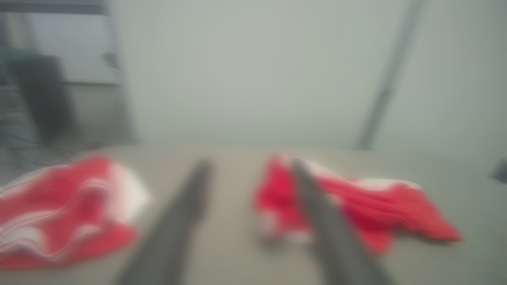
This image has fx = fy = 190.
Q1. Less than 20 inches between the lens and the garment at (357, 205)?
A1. Yep

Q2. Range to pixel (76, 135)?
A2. ~51.9 inches

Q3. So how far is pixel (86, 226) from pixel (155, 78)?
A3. ~23.5 inches

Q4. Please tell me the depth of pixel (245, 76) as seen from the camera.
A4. ~27.9 inches

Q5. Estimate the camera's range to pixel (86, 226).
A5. ~8.8 inches

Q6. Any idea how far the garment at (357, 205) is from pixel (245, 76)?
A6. ~23.1 inches

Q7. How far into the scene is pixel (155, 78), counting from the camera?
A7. ~26.9 inches

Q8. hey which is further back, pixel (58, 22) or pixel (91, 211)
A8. Pixel (58, 22)

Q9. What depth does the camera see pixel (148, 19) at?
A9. ~23.4 inches

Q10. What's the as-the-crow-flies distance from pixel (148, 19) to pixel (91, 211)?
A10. ~24.4 inches

